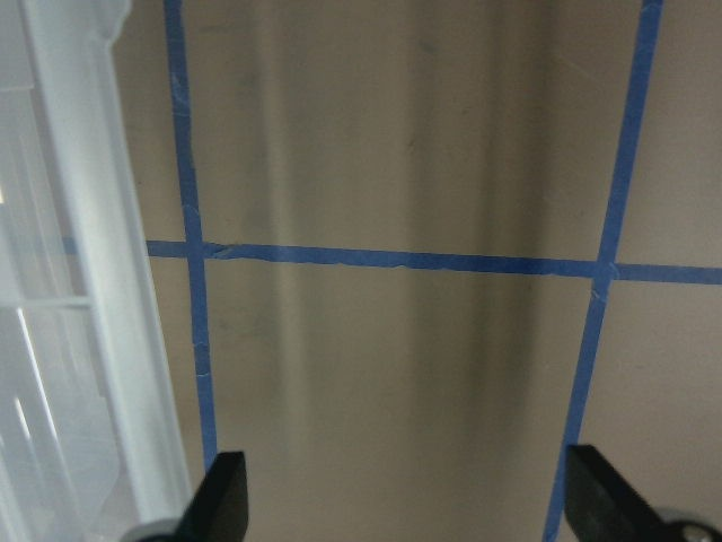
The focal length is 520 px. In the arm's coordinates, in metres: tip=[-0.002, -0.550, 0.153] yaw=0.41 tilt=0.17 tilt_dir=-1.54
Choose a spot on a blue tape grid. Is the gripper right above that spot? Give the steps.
Blue tape grid: at (395, 259)
Spot straight below the gripper: (400, 296)
Error right in the picture ≈ -0.003 m
Error up in the picture ≈ 0.023 m
Picture right, in the arm's axes = (cos(yaw), sin(yaw)) = (cos(0.41), sin(0.41)) = (0.917, 0.399)
Picture up, in the arm's axes = (-sin(yaw), cos(yaw)) = (-0.399, 0.917)
Move = error right × picture right + error up × picture up = -0.003 × (0.917, 0.399) + 0.023 × (-0.399, 0.917) = (-0.012, 0.020) m
Target = tip + move = (-0.002, -0.550) + (-0.012, 0.020) = (-0.014, -0.530) m
Length of the move = √((-0.012)² + 0.020²) = 0.023 m
Lined up (within 0.02 m)? 0.023 ≥ 0.02, so no
